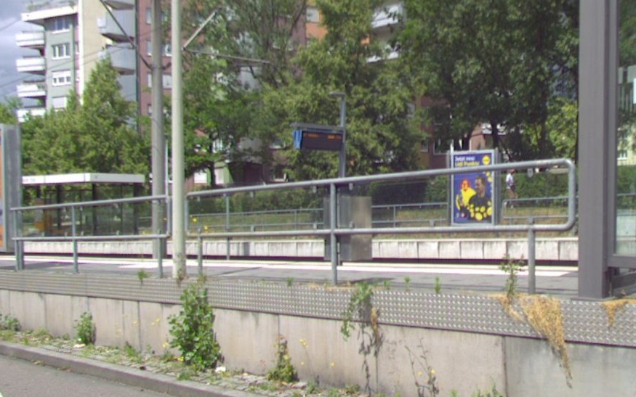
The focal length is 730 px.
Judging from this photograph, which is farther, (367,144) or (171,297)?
(367,144)

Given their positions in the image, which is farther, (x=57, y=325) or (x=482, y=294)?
(x=57, y=325)

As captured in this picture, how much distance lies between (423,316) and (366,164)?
25.5 metres

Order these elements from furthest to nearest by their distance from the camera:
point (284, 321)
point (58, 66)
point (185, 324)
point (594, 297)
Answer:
1. point (58, 66)
2. point (185, 324)
3. point (284, 321)
4. point (594, 297)

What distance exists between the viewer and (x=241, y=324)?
6.94m

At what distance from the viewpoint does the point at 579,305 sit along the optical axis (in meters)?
4.44

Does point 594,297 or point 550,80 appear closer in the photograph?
point 594,297

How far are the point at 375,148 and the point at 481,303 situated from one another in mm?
25424

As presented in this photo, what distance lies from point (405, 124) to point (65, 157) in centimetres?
2388

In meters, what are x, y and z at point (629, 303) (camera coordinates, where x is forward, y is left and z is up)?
(4.20, -1.87, -0.61)

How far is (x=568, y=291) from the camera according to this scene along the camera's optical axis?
4.92 metres

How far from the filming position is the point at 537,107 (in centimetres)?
3159

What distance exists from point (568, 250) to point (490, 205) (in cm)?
402

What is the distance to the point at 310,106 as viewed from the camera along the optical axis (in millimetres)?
31087

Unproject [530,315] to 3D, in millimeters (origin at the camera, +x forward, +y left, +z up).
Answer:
(4708, -1421, -756)

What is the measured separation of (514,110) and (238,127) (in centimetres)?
2072

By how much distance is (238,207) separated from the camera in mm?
46973

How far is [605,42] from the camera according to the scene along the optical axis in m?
4.36

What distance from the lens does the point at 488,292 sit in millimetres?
5127

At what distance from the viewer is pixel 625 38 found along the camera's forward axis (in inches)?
175

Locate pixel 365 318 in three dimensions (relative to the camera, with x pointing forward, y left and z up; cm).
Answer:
(577, -39, -94)

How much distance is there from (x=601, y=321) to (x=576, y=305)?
22 cm

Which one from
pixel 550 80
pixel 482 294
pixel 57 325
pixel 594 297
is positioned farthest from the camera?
pixel 550 80
